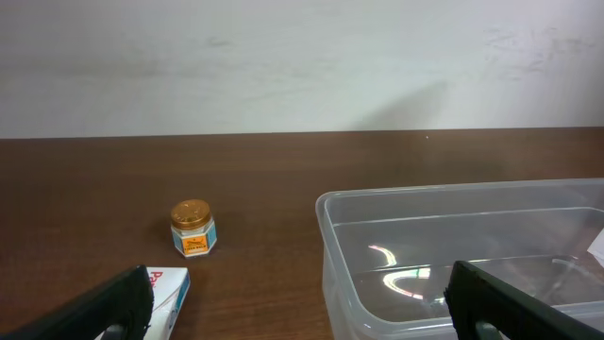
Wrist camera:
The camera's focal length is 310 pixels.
1. gripper aperture needed for the small jar at (193, 228)?
a. 7 centimeters
b. 3 centimeters
c. 2 centimeters
d. 4 centimeters
d
2. how far apart the small jar at (193, 228) and the container at (519, 227)
a. 4 centimeters
b. 8 centimeters
c. 35 centimeters
d. 17 centimeters
c
